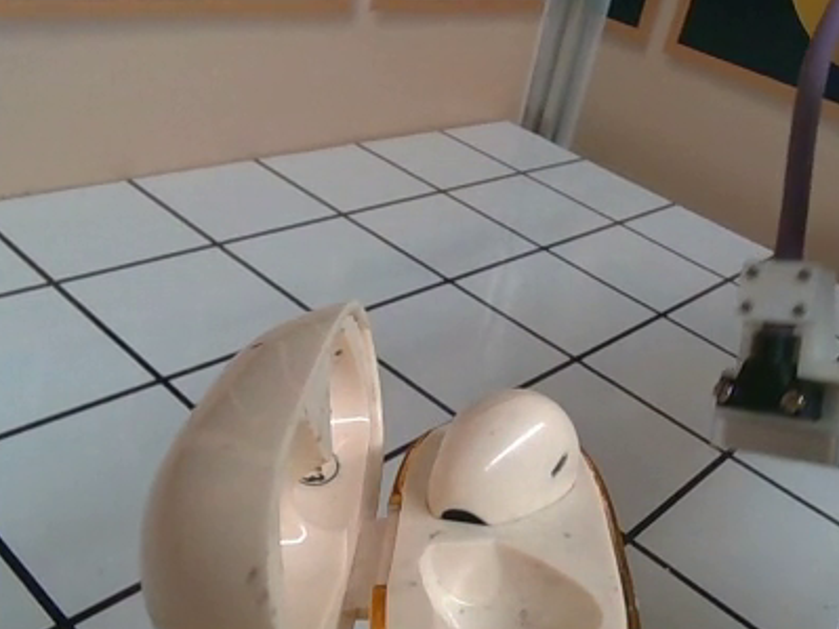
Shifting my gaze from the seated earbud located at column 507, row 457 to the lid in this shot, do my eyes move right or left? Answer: left
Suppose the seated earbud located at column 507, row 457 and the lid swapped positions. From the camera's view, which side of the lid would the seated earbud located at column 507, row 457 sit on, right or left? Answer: left
